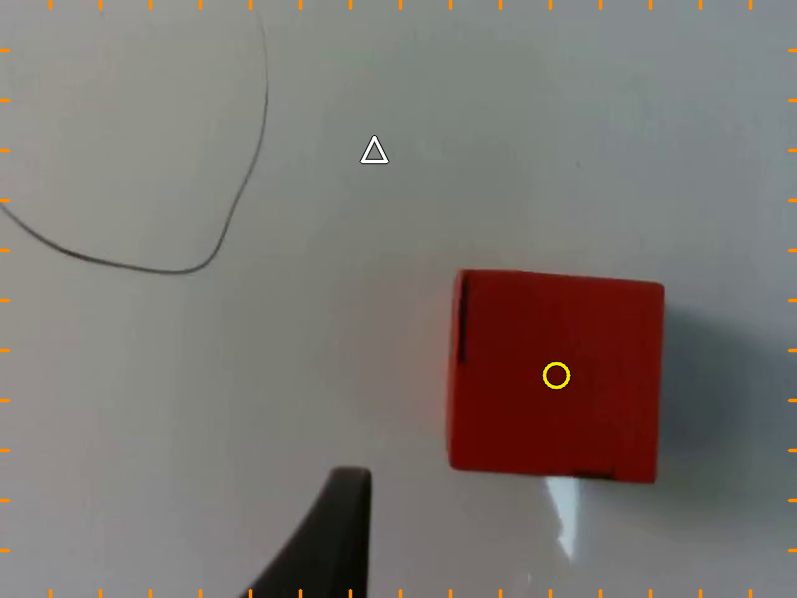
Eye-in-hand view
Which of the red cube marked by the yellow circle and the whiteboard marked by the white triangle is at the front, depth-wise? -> red cube
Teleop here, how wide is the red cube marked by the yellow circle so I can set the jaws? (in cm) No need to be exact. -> 5
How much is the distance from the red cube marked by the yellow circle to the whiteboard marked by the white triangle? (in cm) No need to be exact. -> 10
